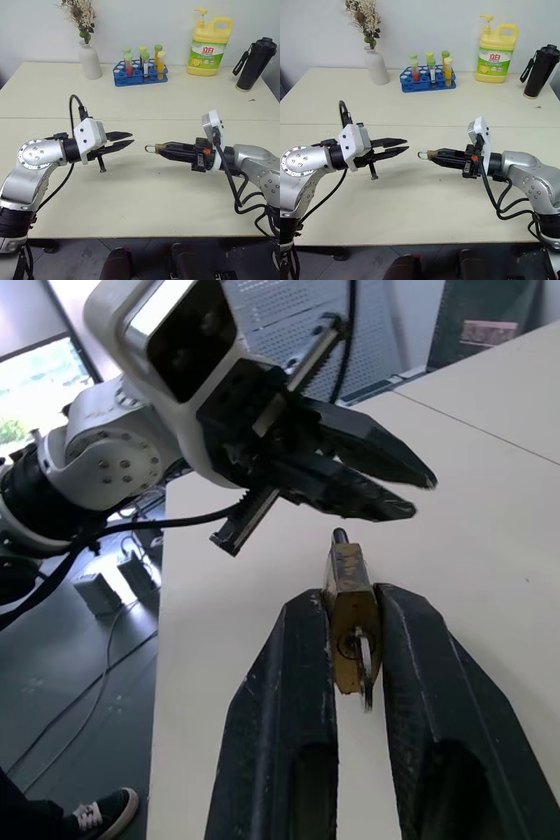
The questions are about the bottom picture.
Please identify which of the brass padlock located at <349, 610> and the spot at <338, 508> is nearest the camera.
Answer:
The brass padlock located at <349, 610>
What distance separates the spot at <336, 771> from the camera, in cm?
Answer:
6.1 centimeters
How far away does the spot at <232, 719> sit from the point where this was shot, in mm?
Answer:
66 millimeters
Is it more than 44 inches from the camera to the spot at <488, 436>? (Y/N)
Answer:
N
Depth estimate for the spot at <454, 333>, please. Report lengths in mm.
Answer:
1108 millimeters
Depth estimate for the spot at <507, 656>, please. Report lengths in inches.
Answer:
10.1 inches
